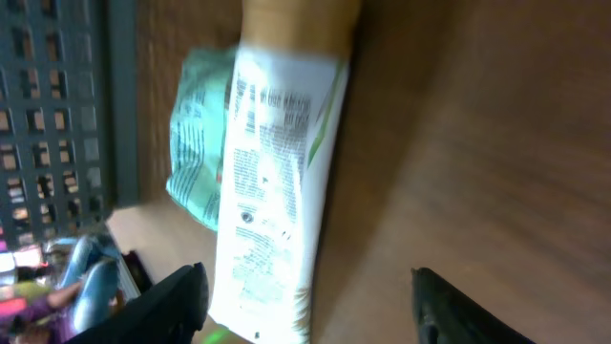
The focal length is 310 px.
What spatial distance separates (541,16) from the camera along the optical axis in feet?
0.309

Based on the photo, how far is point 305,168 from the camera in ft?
0.463

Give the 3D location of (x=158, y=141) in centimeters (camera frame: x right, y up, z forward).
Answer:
(-16.0, 3.2, 34.1)

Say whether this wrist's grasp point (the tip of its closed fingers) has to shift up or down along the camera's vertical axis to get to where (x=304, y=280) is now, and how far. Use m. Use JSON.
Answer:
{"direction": "down", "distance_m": 0.025}

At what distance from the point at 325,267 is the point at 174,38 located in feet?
0.784

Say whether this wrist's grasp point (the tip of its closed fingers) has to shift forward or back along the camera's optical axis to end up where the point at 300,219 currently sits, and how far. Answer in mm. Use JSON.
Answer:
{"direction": "forward", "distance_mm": 57}

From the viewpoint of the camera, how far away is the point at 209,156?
196 millimetres

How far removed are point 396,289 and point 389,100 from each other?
87 millimetres

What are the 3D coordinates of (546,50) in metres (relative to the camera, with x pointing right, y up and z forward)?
(0.075, 0.037, 0.094)

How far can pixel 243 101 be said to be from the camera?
0.137 meters

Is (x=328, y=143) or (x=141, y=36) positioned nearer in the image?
(x=328, y=143)

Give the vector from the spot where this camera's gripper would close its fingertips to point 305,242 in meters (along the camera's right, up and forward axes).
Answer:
(0.002, -0.001, 0.063)

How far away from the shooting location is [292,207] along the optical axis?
151mm

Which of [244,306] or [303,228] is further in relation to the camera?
[244,306]

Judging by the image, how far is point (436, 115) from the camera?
0.121 metres

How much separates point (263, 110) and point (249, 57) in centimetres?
2.2

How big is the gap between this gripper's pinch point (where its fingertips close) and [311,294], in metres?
0.103

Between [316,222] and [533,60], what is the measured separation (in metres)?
0.107

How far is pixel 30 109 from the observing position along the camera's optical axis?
299 mm

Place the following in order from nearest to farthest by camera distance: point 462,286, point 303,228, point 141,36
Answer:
point 462,286 < point 303,228 < point 141,36

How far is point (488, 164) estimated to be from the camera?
0.110m

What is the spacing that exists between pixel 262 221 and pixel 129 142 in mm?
307

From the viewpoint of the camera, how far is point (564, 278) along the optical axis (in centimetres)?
9.9

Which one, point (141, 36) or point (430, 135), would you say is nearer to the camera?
point (430, 135)

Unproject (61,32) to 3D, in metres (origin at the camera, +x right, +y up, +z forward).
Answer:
(-0.231, 0.132, 0.294)

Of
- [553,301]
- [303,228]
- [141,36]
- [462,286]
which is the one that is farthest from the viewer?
[141,36]

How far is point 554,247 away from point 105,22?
1.315ft
